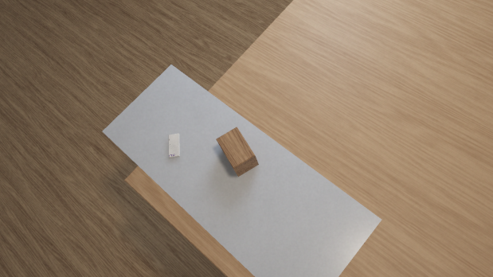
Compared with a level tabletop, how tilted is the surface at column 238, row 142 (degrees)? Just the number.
0
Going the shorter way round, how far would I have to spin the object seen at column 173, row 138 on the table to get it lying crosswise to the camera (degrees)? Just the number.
84
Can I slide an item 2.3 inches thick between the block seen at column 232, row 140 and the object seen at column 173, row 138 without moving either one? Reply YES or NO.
YES
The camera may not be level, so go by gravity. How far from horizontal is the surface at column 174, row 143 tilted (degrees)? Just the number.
1
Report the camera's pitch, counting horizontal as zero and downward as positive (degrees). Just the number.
64
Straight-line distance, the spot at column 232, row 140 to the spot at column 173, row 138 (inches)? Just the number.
6.4
